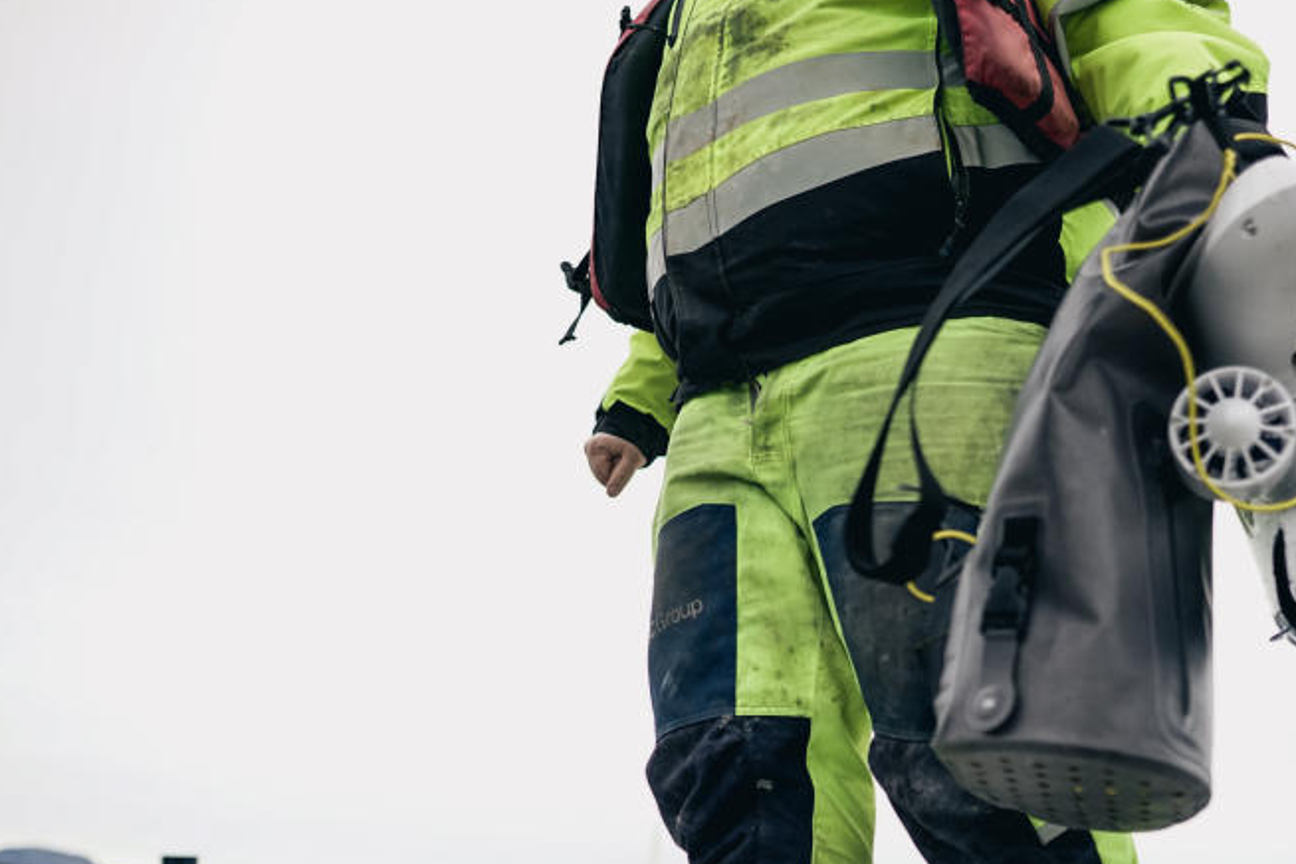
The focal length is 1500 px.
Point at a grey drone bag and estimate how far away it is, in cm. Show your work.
Location: (1088, 538)
Edges: (1059, 823), (1126, 141)
Size in pixels = √((1126 - 1059)² + (823 - 141)²) = 685 px
Real size ≈ 56.2 cm
Depth = focal length × real size / size in pixels = 1500 × 56.2 / 685 = 123.1 cm
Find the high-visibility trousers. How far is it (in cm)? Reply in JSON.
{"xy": [837, 728], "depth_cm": 170.0}
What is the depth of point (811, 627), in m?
1.702
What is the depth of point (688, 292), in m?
1.755
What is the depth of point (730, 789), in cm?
166.3
